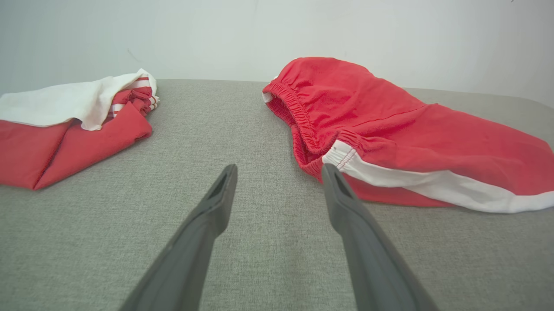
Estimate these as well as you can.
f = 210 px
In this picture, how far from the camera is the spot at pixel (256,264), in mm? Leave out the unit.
162

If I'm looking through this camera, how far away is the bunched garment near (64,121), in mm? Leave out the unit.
223

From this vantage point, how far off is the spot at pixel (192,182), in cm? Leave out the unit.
21.0

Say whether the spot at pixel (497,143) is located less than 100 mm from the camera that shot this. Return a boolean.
False

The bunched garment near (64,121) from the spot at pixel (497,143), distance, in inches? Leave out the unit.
19.9

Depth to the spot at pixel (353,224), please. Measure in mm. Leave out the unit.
75

